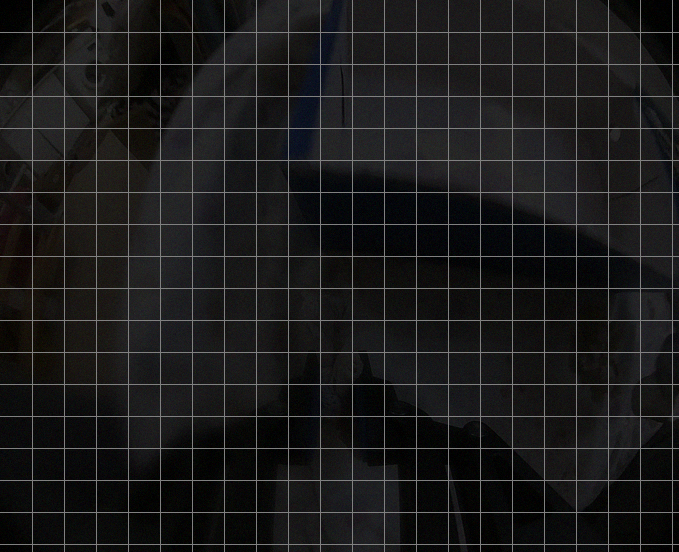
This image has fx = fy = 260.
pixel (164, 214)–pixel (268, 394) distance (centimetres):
15.6
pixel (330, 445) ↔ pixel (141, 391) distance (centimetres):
12.0
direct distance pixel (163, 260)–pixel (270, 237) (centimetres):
7.7
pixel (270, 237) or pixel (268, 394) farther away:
pixel (270, 237)
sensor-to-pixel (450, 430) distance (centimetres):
6.9
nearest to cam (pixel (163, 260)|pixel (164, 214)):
pixel (163, 260)
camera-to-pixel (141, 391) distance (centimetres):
11.7
